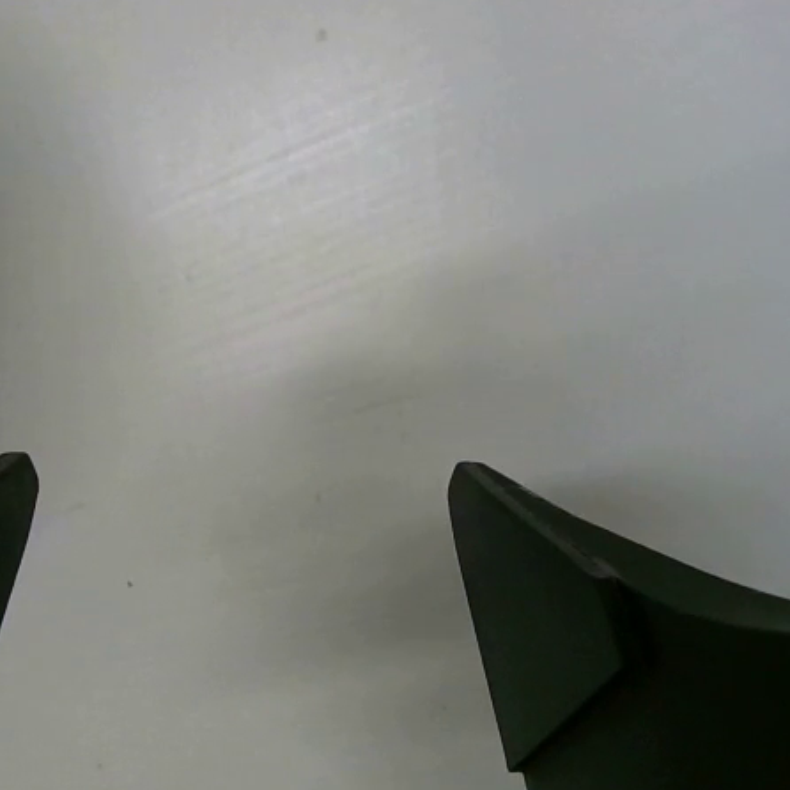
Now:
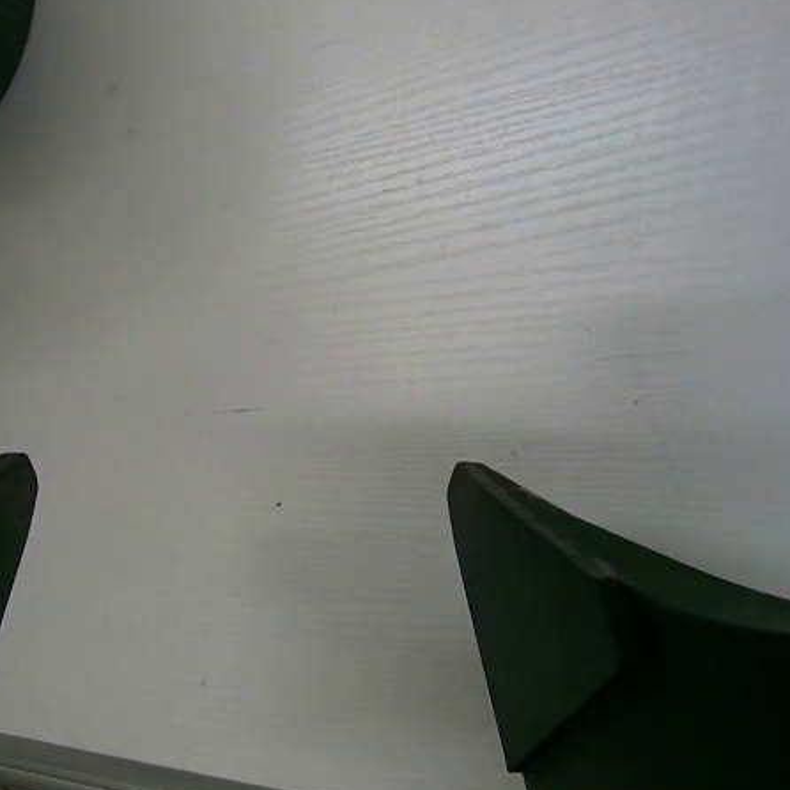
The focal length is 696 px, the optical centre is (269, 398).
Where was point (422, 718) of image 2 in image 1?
[299, 745]
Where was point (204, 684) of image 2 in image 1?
[103, 771]
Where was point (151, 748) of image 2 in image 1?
out of view
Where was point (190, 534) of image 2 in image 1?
[59, 636]
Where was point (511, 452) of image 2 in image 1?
[317, 503]
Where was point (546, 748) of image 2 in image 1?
on the gripper
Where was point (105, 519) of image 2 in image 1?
out of view
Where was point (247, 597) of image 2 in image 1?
[124, 681]
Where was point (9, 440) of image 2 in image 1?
out of view
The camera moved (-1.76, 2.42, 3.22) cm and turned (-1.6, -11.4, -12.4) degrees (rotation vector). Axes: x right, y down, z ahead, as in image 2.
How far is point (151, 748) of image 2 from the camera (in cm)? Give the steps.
In image 1: out of view, so can't triangulate
Depth by eye ≈ 30.8 cm
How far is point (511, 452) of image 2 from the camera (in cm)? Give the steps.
In image 1: (317, 503)
Lens distortion: small
Corrected for the turn = (317, 503) rotated by (1.6, 11.4, 12.4) degrees = (436, 510)
Disparity in x = 436 - 511 = -75 px
Pixels from centre = 436 - 269 = 167 px
Depth = (focal length * move right - pixels from centre * move ahead) / disparity = (696 * (-1.76) - 167 * 3.22) / (-75) = (-1224.96 - 537.74) / (-75) = -1762.7 / (-75) = 23.5 cm
